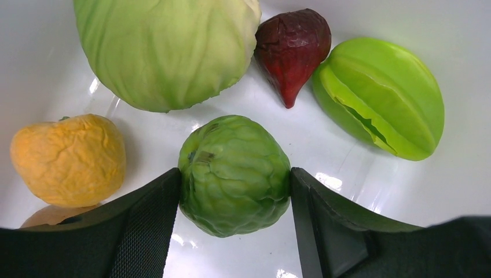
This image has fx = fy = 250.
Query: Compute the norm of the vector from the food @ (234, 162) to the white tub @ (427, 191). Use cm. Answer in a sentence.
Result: It comes to 17.1 centimetres.
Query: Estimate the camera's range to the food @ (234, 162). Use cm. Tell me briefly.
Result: Looks like 12.2 centimetres.
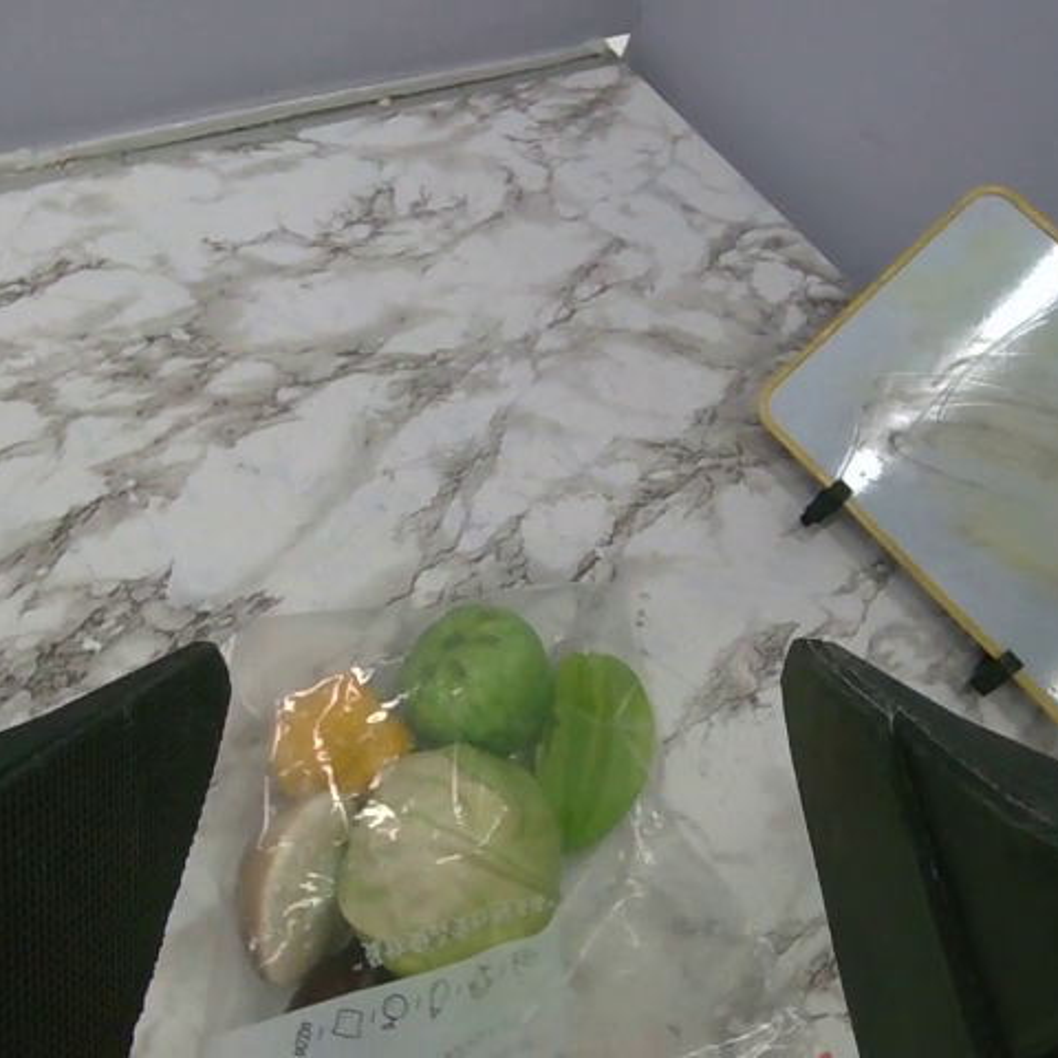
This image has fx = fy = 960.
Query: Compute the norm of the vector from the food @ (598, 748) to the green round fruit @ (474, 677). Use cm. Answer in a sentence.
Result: It comes to 6.9 centimetres.
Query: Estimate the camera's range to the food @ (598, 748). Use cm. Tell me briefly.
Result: Looks like 44.9 centimetres.
